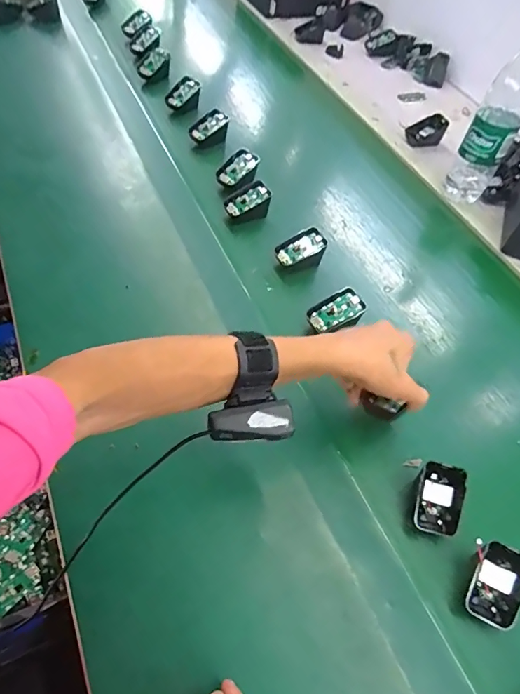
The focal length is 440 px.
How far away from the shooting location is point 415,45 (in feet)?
3.786

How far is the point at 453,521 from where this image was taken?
41.5 cm

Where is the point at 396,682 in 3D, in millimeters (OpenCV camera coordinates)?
(114, 281, 327)

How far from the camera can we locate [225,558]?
39.4 centimetres

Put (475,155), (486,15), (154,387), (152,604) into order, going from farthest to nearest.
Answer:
(486,15) > (475,155) > (152,604) > (154,387)

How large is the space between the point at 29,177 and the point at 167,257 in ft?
1.031

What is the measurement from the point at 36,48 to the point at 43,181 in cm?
50.2

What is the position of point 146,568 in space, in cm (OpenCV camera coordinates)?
(-11.0, 21.4, 37.9)

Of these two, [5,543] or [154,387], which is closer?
[154,387]

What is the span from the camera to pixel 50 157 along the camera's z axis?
810 millimetres

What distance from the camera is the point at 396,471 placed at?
47.5 centimetres

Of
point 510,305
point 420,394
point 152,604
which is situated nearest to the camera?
point 152,604

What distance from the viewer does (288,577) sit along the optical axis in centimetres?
38.2

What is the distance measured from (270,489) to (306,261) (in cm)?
34.2

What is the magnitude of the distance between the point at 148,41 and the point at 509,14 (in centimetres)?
72.7

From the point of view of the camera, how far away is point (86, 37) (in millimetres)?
1074

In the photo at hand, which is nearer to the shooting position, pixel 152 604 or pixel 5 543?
pixel 152 604

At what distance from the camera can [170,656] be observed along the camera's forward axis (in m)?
0.337

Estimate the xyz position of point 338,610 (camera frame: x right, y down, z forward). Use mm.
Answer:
(71, 238, 361)

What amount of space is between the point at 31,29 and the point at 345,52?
72.0cm

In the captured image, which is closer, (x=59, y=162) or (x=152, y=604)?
(x=152, y=604)

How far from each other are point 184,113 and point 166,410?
0.749 m

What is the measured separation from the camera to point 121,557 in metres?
0.378
